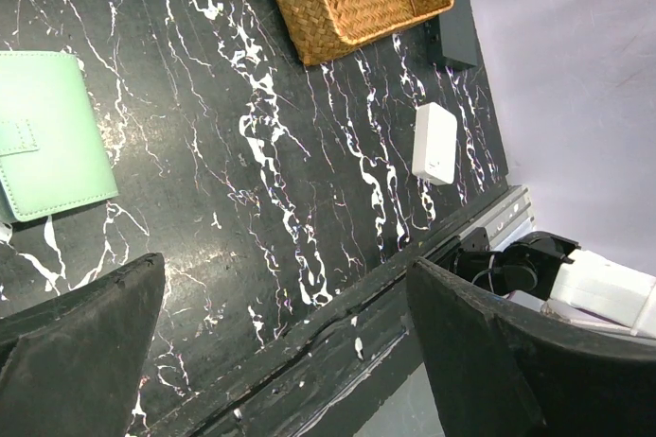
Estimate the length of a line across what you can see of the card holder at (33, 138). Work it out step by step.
Actual size ~ 10.3 cm
Opposite edges: (7, 52), (57, 211)
Size in pixels = sqrt((57 - 7)**2 + (211 - 52)**2) = 167 px
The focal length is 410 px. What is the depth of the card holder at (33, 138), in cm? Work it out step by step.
Distance = focal length * actual size / size in pixels = 410 * 10.3 / 167 = 25.3 cm
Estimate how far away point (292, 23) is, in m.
0.416
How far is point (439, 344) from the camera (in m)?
0.116
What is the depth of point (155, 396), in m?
0.327
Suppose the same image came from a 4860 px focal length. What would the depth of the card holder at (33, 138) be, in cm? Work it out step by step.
Distance = focal length * actual size / size in pixels = 4860 * 10.3 / 167 = 299.7 cm
